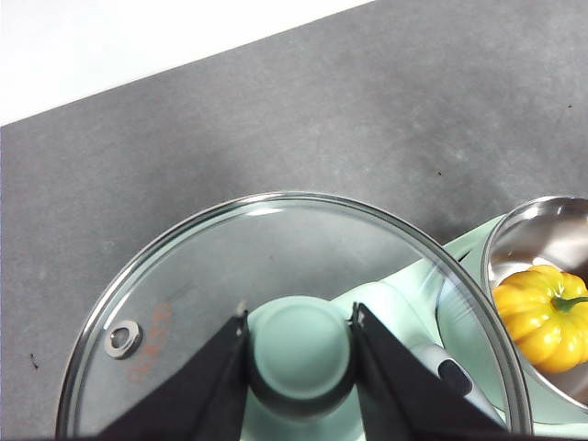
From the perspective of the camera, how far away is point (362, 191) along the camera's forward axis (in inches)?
18.72

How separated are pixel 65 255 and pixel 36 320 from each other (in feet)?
0.214

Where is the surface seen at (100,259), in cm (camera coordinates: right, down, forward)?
(-19.9, 3.8, 41.7)

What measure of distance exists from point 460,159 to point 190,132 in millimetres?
325

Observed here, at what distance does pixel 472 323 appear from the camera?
161mm

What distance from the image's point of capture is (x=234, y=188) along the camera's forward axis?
465 millimetres

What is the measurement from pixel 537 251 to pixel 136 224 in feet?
1.247

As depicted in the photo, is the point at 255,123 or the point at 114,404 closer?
the point at 114,404

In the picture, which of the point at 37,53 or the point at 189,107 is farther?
the point at 189,107

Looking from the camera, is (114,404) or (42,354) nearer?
(114,404)

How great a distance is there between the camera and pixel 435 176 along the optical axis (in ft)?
1.611

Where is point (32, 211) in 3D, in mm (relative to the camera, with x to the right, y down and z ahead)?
(-278, -10, 435)

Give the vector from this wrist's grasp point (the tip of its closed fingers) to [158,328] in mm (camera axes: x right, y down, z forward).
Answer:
(-54, 11, 33)

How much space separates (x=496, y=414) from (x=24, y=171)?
0.495 m

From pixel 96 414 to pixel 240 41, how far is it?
0.516m

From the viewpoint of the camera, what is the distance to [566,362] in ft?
1.015

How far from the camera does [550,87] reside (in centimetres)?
56.8

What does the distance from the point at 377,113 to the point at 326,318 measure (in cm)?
45.6

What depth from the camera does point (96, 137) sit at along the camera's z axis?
0.482m

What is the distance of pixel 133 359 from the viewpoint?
15.1cm

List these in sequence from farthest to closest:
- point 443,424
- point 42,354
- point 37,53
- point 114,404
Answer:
point 37,53, point 42,354, point 114,404, point 443,424

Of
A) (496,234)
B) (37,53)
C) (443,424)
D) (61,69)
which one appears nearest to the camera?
(443,424)

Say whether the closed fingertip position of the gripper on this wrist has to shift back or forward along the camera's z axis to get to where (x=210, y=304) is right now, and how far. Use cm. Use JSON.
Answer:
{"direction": "forward", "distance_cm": 4.4}

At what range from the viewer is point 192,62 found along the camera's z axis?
0.544 metres

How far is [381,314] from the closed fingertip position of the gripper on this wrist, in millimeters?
185

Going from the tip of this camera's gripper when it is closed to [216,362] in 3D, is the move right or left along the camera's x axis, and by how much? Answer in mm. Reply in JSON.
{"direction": "left", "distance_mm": 19}

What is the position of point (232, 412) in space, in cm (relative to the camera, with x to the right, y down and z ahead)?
(-1.6, 4.5, 9.9)
